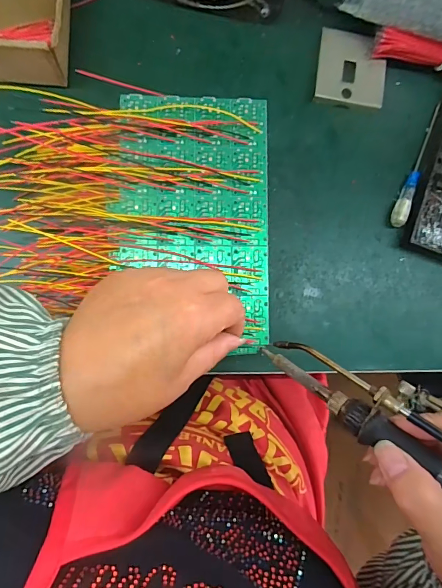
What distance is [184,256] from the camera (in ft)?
0.863

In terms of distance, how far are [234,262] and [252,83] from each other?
0.611ft

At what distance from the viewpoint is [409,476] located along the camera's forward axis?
175mm

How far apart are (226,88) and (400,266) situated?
0.225 m

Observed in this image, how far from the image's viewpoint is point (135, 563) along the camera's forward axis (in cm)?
17.9

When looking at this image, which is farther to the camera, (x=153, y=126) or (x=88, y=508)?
(x=153, y=126)

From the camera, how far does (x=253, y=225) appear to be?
0.268 m

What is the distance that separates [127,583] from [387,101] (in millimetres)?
420

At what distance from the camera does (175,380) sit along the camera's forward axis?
19.0 centimetres

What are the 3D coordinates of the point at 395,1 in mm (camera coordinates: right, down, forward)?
(140, -235, 315)

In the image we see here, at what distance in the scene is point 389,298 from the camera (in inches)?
13.66

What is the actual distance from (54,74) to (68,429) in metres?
0.283

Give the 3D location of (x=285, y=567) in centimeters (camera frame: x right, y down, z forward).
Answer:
(3.5, 14.8, 19.7)

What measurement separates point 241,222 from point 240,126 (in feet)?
0.225

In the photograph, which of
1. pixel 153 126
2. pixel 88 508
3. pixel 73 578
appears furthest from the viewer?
pixel 153 126

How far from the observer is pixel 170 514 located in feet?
0.670

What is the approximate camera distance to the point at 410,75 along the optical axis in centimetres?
36.6

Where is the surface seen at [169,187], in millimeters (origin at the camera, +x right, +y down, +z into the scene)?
(-36, -73, 266)

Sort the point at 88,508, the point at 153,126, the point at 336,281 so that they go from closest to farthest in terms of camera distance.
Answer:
the point at 88,508
the point at 153,126
the point at 336,281

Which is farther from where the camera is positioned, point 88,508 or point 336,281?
point 336,281

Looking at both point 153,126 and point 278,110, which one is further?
point 278,110

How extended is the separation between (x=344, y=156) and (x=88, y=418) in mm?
314

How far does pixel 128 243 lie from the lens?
261 millimetres
